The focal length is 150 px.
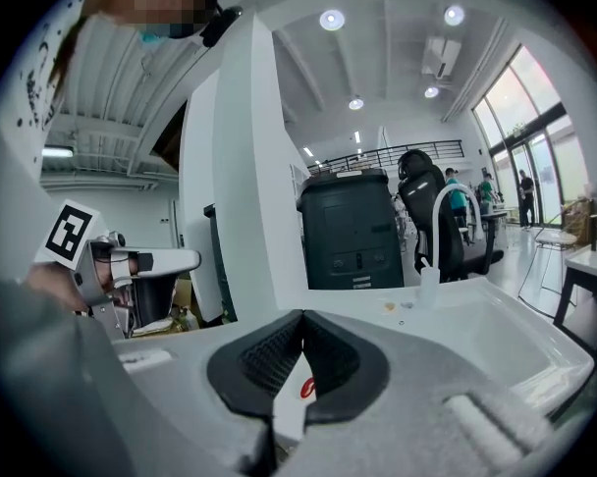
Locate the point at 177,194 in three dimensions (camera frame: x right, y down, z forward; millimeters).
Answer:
(-3103, -1095, 3110)

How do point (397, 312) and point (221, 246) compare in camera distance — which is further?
point (221, 246)

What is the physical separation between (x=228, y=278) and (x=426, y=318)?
2.098 feet

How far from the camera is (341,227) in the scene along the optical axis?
756mm

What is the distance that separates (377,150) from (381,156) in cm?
29.0

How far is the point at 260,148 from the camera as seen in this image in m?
0.416

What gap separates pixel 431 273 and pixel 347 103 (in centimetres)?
610.7

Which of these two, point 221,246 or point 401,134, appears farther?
point 401,134

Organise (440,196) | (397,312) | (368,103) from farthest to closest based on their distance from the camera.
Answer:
(368,103) > (397,312) > (440,196)

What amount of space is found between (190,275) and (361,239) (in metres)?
1.289

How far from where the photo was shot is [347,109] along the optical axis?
409.8cm

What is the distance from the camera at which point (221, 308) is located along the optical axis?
1.173 metres

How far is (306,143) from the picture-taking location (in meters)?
5.504

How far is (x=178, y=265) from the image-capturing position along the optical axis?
151 millimetres

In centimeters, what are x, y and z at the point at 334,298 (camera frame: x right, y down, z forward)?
(12.8, 21.9, 50.6)

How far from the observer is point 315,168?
560.0cm

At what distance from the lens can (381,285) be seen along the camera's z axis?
0.737 metres

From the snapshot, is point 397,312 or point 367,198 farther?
point 367,198

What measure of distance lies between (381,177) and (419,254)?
60.8 cm

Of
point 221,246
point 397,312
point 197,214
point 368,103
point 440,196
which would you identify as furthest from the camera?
point 368,103

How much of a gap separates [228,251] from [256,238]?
0.140 metres

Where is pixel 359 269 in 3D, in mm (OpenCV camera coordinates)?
(329, 168, 752)

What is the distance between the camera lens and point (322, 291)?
0.565m
